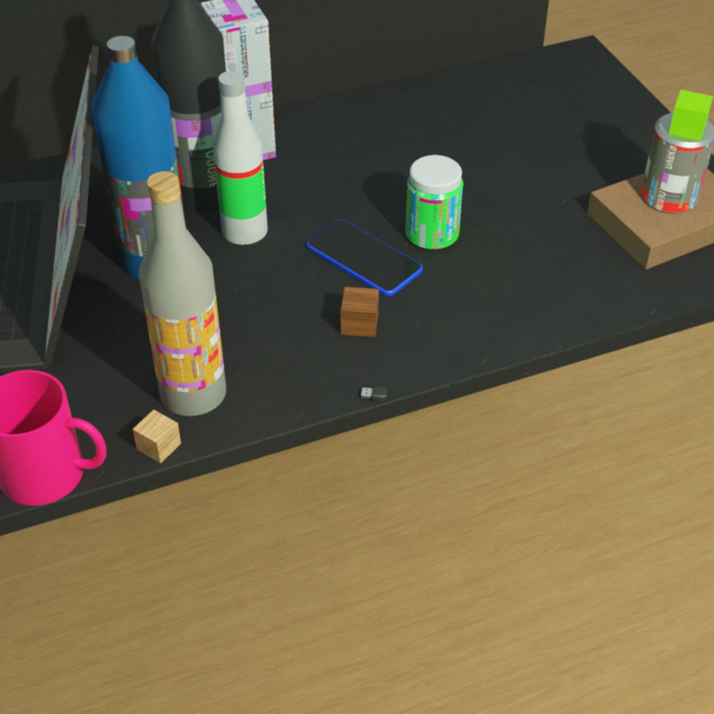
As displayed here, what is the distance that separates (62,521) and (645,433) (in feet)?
3.85

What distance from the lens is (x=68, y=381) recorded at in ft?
4.59

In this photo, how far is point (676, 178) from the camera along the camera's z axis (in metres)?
1.51

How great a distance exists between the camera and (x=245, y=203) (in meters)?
1.52

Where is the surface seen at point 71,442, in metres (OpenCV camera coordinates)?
(-0.296, 0.089, 1.259)

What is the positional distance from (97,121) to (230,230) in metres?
0.25

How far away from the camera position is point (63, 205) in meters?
1.52

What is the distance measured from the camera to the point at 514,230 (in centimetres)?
158.9

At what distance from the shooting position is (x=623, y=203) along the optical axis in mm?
1568

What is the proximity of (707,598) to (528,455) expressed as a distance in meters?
0.44

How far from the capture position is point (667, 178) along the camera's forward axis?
59.68 inches

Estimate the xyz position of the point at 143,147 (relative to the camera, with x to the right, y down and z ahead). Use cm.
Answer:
(-24.3, -23.8, 137.8)

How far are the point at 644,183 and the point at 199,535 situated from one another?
44.81 inches

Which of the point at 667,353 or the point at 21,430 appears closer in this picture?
the point at 21,430

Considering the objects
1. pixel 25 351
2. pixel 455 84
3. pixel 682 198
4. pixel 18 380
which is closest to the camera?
pixel 18 380

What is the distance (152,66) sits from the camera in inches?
73.04

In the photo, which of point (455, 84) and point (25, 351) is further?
point (455, 84)
